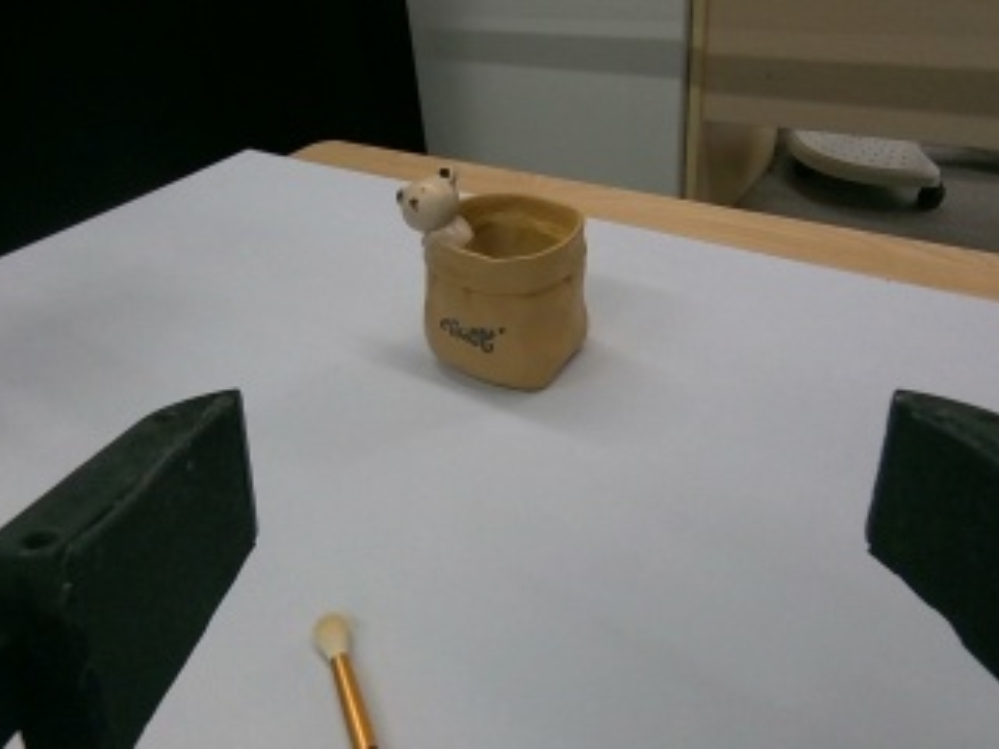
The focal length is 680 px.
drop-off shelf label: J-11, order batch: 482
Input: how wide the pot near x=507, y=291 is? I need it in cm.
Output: 7.5 centimetres
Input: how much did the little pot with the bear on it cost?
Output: i can't tell what it cost from a photo.
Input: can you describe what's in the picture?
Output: a tan pot with a little bear on its rim sits on a white-covered table, with a small brush nearer the camera and dark gripper fingers on either side.
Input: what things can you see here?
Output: there's a tan pot with a small bear figure on its rim, a brush with a pale tip, a white-covered table and two dark gripper fingers.
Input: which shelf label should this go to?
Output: it should go to shelf J-11.
